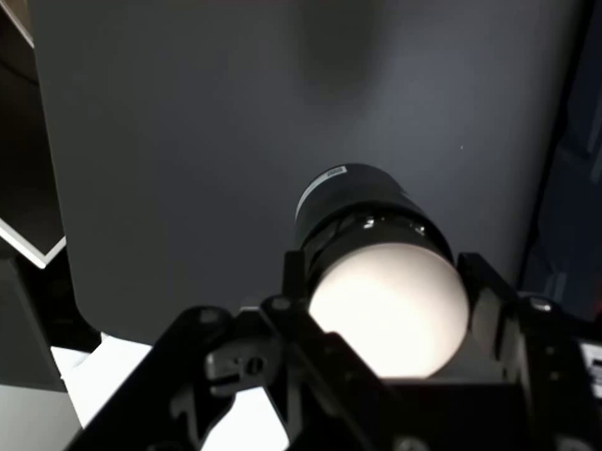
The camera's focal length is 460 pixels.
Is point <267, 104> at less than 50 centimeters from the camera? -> Yes
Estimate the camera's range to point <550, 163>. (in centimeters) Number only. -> 39.4
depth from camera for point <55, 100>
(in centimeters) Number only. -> 43.4
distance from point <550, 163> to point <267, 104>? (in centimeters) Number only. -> 24.9
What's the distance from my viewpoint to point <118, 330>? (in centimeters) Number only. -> 59.5
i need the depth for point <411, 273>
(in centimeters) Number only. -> 14.8
